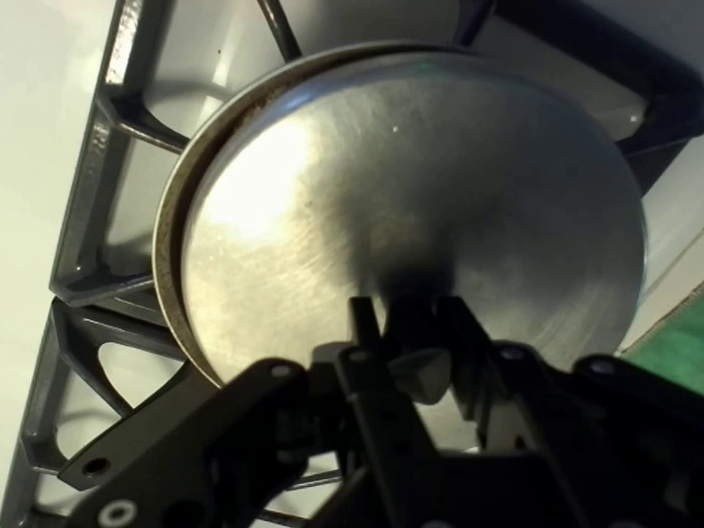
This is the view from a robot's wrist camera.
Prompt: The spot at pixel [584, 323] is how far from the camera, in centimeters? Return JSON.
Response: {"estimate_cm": 18.1}

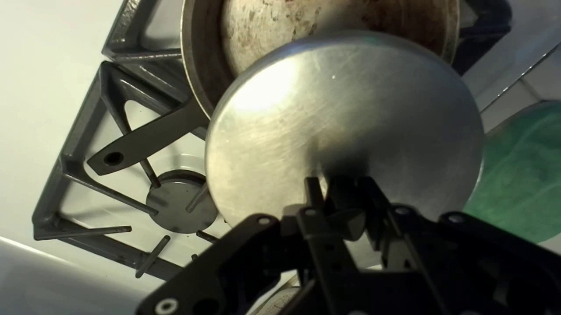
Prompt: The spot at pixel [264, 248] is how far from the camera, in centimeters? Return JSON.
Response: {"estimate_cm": 11.3}

